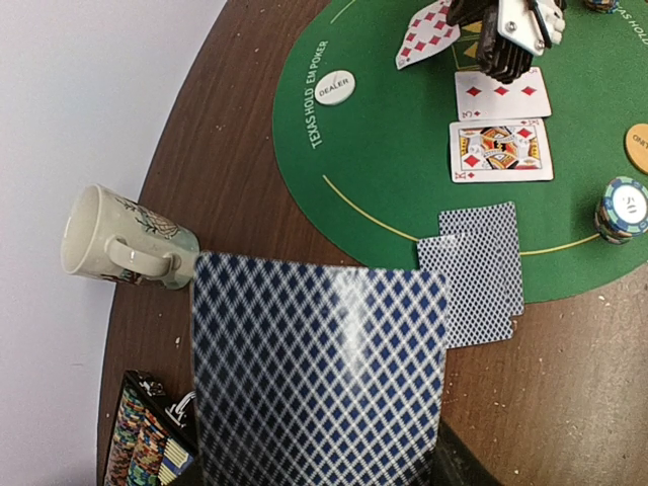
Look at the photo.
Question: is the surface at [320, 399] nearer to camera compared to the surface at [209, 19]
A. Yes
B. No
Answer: A

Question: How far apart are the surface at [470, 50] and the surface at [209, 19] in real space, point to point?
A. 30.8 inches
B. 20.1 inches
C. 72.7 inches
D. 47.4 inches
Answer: B

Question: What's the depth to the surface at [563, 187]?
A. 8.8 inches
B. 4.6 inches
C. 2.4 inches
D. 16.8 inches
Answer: A

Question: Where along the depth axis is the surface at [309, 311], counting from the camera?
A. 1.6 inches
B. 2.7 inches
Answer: B

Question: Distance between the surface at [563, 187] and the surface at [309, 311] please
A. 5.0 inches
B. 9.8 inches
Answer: B

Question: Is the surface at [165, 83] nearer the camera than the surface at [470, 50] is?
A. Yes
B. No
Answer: B

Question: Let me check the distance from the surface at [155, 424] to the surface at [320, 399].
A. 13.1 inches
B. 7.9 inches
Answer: A

